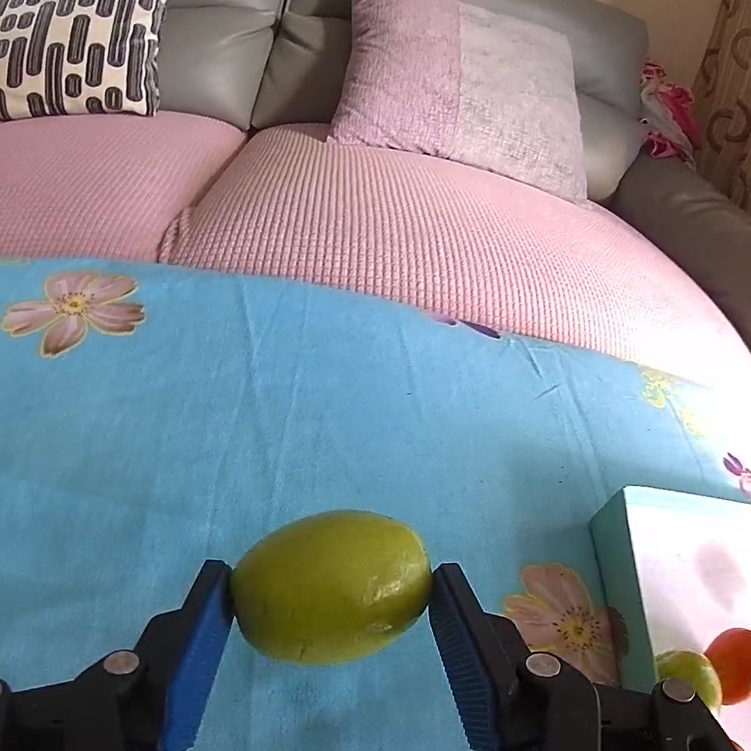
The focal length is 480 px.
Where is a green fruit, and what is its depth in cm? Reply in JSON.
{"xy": [333, 587], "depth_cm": 10.2}
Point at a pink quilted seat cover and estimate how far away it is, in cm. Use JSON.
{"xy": [436, 235], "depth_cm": 38.7}
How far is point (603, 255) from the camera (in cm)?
45.4
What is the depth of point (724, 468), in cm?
27.6
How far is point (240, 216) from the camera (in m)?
0.373
